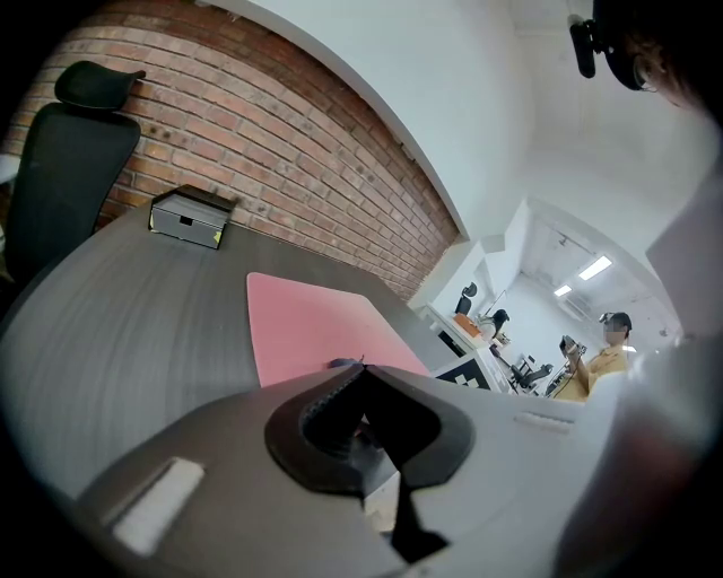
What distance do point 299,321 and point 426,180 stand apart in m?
1.03

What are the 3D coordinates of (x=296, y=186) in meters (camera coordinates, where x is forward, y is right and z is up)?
(0.598, -0.265, 0.388)

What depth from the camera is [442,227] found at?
4.079 ft

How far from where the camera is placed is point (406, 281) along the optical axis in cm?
141.1

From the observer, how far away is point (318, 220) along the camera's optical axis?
28.78 inches

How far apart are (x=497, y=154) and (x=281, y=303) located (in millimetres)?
1601

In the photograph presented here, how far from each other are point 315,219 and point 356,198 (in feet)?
0.72

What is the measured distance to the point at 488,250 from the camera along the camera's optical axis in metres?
1.46

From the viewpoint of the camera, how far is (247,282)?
0.34m

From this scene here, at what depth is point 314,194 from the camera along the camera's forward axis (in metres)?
0.65

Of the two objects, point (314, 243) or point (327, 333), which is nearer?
point (327, 333)

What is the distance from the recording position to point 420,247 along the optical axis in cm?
124.7

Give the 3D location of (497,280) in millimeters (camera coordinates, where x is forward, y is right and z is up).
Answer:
(2680, 2485, 70)

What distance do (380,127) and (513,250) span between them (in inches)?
117.64

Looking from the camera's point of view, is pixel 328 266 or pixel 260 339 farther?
pixel 328 266

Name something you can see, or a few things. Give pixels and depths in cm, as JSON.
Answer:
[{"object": "brick wall", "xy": [284, 148], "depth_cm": 48.8}]

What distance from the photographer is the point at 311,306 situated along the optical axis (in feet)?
1.39

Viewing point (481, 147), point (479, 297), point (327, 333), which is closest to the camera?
point (327, 333)
